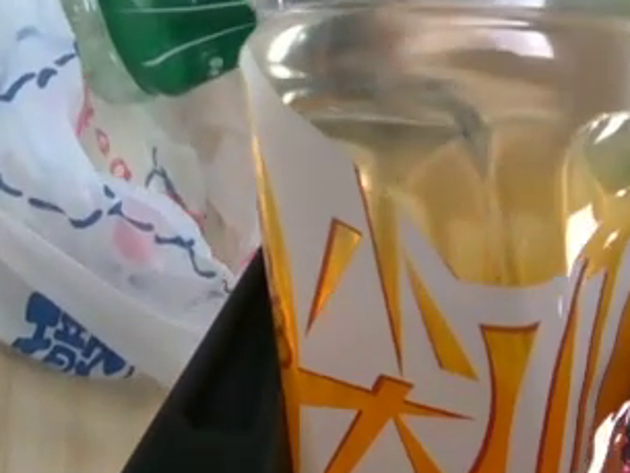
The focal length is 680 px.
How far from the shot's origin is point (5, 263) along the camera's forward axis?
170mm

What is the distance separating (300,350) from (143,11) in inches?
8.12

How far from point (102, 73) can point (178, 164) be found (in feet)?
0.25

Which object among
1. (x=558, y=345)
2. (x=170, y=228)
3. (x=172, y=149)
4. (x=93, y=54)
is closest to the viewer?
(x=558, y=345)

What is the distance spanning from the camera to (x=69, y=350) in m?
0.20

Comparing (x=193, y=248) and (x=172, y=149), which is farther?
(x=172, y=149)

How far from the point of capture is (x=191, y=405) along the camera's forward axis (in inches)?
3.30

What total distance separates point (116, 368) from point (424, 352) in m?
0.16

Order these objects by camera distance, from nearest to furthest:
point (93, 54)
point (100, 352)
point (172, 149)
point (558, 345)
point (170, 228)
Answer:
point (558, 345), point (170, 228), point (100, 352), point (93, 54), point (172, 149)

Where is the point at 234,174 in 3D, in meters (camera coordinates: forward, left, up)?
(0.369, 0.042, 0.033)

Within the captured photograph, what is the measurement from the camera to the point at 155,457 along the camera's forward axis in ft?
0.25

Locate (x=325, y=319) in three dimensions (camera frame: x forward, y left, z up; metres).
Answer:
(0.082, -0.001, -0.010)

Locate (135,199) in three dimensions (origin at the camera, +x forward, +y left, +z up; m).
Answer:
(0.172, 0.043, 0.009)

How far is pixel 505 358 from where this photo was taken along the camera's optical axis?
0.08m

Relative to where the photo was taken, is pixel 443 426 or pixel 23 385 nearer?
pixel 443 426

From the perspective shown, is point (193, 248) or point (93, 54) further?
point (93, 54)

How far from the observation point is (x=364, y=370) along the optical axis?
80 mm

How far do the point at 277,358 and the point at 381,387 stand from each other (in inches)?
0.66

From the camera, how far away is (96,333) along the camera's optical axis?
0.617 ft

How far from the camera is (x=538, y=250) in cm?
7.5

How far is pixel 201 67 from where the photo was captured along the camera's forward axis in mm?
273

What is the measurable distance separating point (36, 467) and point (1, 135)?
9.1cm
